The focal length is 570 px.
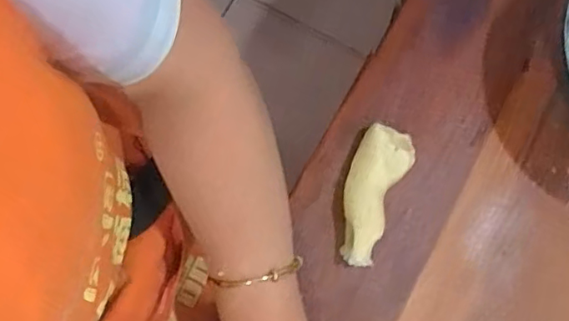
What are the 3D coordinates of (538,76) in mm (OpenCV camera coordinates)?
(204, -67, 462)

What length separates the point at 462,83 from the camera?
1.569ft

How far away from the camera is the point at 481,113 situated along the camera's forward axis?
0.477 metres

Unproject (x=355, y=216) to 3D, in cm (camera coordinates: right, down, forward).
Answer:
(5.4, 4.2, 43.8)

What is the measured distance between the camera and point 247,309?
390mm

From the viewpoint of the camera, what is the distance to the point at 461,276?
464 millimetres

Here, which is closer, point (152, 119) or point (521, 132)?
point (152, 119)

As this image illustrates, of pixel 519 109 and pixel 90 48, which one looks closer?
pixel 90 48

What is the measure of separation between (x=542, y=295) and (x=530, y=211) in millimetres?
68

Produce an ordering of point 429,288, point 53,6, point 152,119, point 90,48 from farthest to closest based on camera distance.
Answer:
1. point 429,288
2. point 152,119
3. point 90,48
4. point 53,6

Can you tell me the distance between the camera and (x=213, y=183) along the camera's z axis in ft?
1.148

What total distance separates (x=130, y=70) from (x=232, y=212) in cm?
11.3

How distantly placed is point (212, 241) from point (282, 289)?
6.4 centimetres

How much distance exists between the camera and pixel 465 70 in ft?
1.570

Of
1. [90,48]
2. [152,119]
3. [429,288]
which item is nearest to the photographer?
[90,48]

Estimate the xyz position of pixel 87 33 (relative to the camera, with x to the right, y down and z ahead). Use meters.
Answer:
(-0.088, -0.057, 0.258)

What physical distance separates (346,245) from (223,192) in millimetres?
145

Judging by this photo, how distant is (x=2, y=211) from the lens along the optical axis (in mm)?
220

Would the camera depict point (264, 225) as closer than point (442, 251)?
Yes

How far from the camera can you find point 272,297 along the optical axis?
1.279 feet

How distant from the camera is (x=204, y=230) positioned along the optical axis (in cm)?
36.7

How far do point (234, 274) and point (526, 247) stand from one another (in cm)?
24.9

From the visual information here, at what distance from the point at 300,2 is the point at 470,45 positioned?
3.879 feet
